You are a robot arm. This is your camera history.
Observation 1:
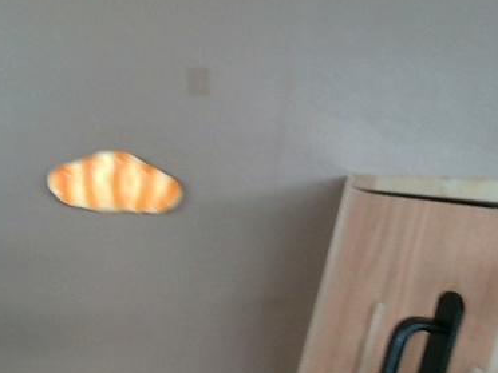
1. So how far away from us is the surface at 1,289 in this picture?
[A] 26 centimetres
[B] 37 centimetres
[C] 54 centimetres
C
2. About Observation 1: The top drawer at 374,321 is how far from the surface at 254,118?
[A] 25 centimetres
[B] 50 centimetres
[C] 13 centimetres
A
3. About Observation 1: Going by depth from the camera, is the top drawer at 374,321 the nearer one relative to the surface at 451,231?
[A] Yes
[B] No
B
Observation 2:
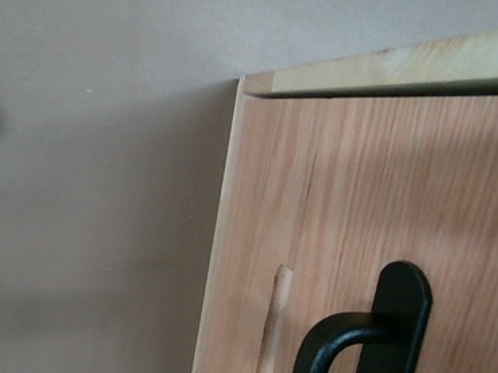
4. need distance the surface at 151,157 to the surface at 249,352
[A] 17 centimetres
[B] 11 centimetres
A
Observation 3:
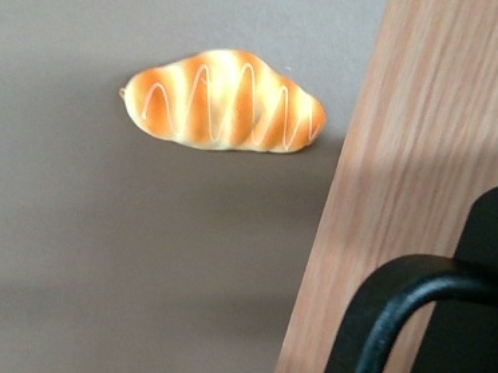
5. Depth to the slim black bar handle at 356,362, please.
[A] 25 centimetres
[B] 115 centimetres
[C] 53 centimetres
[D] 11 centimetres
D
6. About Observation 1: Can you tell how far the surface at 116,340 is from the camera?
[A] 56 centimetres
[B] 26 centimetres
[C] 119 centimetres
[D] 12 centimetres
A
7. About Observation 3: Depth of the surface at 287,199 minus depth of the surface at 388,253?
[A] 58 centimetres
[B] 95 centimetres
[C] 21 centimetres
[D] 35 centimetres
C
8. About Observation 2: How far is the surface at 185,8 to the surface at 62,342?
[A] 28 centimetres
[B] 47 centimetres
A
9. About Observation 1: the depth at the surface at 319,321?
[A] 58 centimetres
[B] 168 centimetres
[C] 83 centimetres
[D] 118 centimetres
A
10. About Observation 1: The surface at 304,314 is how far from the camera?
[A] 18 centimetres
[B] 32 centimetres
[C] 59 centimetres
C
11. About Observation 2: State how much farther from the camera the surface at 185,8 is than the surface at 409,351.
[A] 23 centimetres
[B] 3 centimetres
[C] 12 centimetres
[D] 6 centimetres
A
